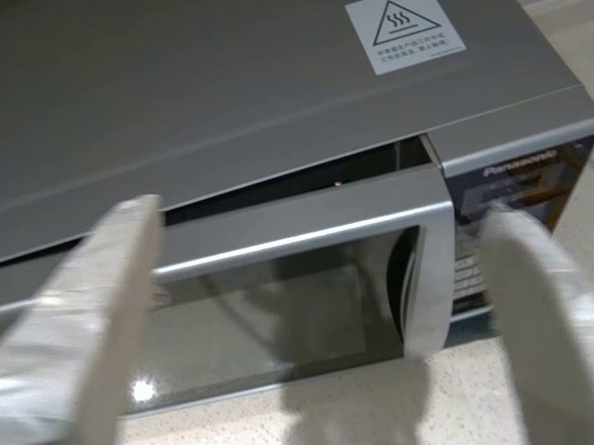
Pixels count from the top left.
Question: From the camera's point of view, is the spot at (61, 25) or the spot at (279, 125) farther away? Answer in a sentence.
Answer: The spot at (61, 25) lies farther out.

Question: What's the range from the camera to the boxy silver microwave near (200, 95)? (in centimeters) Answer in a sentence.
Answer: I'd estimate 37.3 cm.

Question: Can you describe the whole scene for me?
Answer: A silver-grey Panasonic microwave sits on a pale speckled surface, seen from above with its door slightly open. A warning sticker is stuck on its top, and a control panel is at the right of its front. Two blurry, pale gripper fingers reach in from the lower left and right.

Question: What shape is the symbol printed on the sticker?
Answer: A triangle with wavy lines inside.

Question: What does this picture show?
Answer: It shows a gripper's two pale fingers in front of a grey microwave whose door is ajar.

